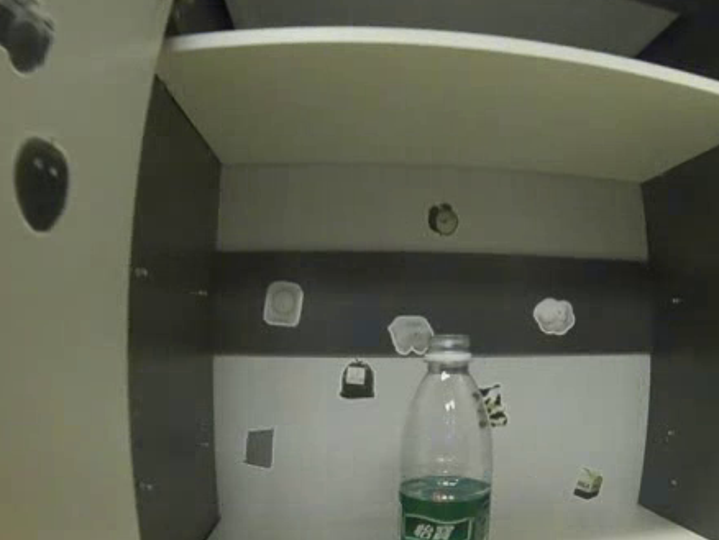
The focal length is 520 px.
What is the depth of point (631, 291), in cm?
53.9
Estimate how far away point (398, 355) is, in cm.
53.0
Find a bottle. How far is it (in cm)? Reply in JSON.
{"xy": [444, 466], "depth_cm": 31.5}
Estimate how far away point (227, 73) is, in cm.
32.4
